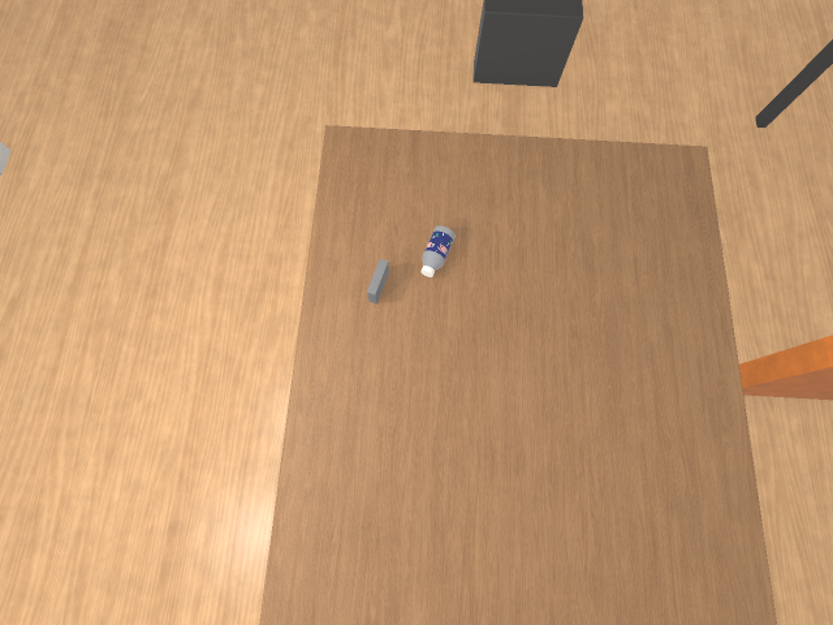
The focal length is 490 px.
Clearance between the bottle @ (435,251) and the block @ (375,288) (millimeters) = 75
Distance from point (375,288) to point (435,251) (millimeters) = 164
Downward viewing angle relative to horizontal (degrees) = 72
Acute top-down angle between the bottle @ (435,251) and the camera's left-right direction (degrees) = 68
